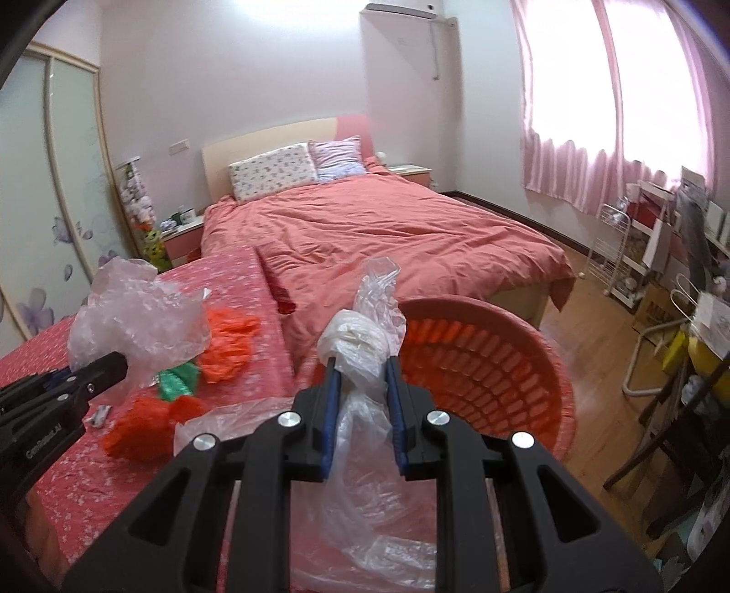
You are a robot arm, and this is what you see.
[INFO] the spot at pixel <474, 301> camera range: 33 centimetres
[INFO] the spot at pixel <294, 184> depth (from camera): 203 centimetres
[INFO] Euclidean the spot at pixel <294, 184>–the spot at pixel <474, 301>: 203 centimetres
[INFO] lens-to-spot at pixel <370, 176> distance: 208 centimetres
